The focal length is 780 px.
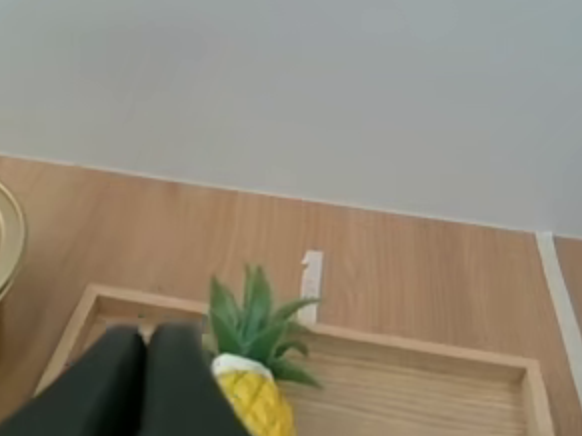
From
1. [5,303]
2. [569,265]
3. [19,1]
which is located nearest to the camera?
[5,303]

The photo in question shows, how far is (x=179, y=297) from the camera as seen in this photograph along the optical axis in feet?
1.606

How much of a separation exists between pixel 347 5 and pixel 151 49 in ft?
0.452

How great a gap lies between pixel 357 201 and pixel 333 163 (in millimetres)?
38

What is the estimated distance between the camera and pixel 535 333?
497mm

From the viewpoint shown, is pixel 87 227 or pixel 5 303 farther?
pixel 87 227

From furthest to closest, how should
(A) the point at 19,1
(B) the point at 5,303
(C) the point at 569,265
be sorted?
1. (C) the point at 569,265
2. (A) the point at 19,1
3. (B) the point at 5,303

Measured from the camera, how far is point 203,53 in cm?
52.2

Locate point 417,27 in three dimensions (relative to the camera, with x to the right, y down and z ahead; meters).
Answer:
(0.080, -0.123, 0.496)

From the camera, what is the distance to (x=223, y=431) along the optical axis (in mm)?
85

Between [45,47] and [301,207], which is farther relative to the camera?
[301,207]

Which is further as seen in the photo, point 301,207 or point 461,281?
point 301,207

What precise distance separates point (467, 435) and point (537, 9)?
257mm

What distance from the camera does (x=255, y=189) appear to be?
1.919ft

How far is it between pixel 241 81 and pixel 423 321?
20.0cm

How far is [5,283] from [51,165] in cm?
22.4

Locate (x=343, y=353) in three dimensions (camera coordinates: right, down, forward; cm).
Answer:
(2.9, 7.5, 45.0)

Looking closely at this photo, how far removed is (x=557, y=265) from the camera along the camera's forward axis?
0.555m

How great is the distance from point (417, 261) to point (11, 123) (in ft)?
1.038

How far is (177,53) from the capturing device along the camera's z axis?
523 mm

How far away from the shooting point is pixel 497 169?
55.4 centimetres

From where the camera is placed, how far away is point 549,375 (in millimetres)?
471

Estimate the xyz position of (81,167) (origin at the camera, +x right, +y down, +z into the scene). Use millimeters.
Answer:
(-162, -40, 589)
